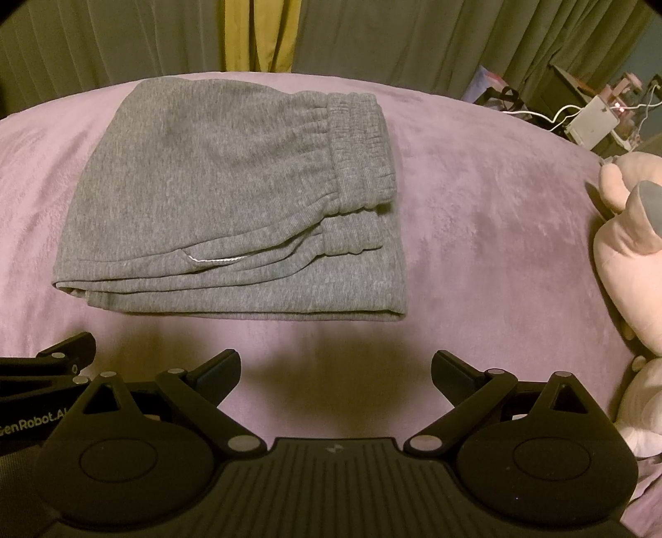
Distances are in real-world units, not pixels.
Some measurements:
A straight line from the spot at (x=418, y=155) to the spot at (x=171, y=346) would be 38.0 cm long.
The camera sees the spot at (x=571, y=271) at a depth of 35.6 cm.
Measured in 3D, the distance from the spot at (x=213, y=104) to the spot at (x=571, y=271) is 52.7 cm.
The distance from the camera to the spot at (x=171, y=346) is 25.5 cm.
